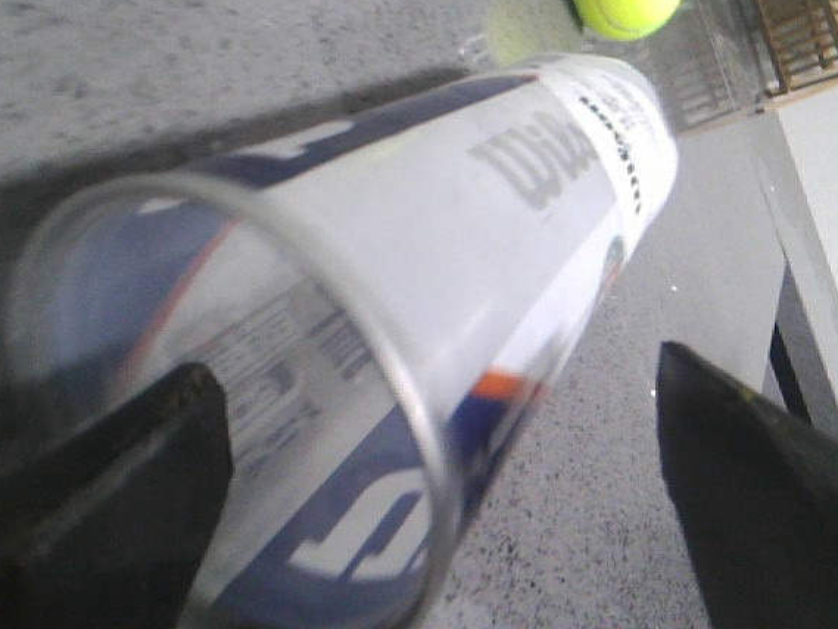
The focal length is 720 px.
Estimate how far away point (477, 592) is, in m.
0.206
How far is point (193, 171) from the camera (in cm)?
9.9
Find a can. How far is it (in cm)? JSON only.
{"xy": [386, 274], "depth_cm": 9.4}
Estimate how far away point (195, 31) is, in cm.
17.2
